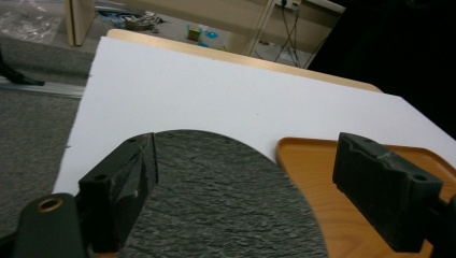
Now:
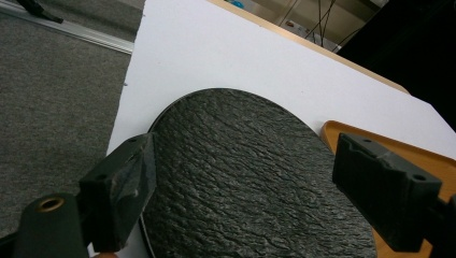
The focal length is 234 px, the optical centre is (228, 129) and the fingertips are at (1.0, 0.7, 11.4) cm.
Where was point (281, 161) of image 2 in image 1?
[229, 190]
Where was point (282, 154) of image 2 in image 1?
[230, 182]
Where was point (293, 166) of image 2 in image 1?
[242, 192]
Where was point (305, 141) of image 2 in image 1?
[255, 165]
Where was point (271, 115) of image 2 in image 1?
[216, 146]
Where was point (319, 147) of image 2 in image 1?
[269, 168]
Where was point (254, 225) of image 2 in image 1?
out of view
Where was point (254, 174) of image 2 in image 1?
[199, 209]
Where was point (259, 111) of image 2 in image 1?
[204, 145]
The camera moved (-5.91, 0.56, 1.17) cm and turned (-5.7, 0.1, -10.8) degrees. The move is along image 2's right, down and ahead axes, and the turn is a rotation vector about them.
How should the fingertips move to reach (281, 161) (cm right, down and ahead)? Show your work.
Match in image 1: (229, 190)
Lens distortion: small
Corrected for the turn = (229, 190) rotated by (5.7, -0.1, 10.8) degrees = (220, 165)
Shift in x = 220 - 281 = -61 px
Pixels from centre = 220 - 228 = -8 px
Depth = (focal length * move right - pixels from centre * move ahead) / shift = (234 * (-5.91) - (-8) * 1.17) / (-61) = (-1382.94 - (-9.36)) / (-61) = -1373.58 / (-61) = 22.5 cm
Right of the camera = (x - centre x) * depth / focal length = (281 - 228) * 22.5 / 234 = 5.1 cm
Down from the camera = (y - centre y) * depth / focal length = (161 - 129) * 22.5 / 234 = 3.1 cm
Offset = (right, down, depth) - fingertips = (5.1, 3.1, 22.5) - (1.0, 0.7, 11.4) = (4.1, 2.4, 11.1) cm
Between the fingers? no
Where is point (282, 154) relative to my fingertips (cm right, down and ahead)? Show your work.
Match in image 1: (230, 182)
Lens distortion: small
Corrected for the turn = (230, 182) rotated by (5.7, -0.1, 10.8) degrees = (222, 158)
Shift in x = 222 - 282 = -60 px
Pixels from centre = 222 - 228 = -6 px
Depth = (focal length * move right - pixels from centre * move ahead) / shift = (234 * (-5.91) - (-6) * 1.17) / (-60) = (-1382.94 - (-7.02)) / (-60) = -1375.92 / (-60) = 22.9 cm
Right of the camera = (x - centre x) * depth / focal length = (282 - 228) * 22.9 / 234 = 5.3 cm
Down from the camera = (y - centre y) * depth / focal length = (154 - 129) * 22.9 / 234 = 2.4 cm
Offset = (right, down, depth) - fingertips = (5.3, 2.4, 22.9) - (1.0, 0.7, 11.4) = (4.3, 1.7, 11.5) cm
Between the fingers? no
